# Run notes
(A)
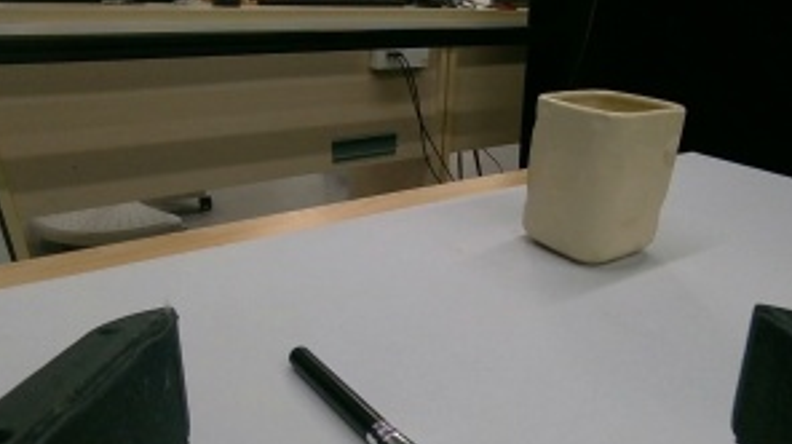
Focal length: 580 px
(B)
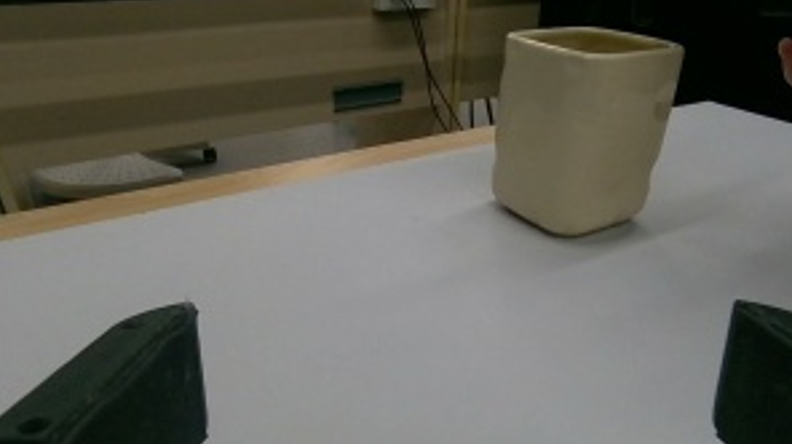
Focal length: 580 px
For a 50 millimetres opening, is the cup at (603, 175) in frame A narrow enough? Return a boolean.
false
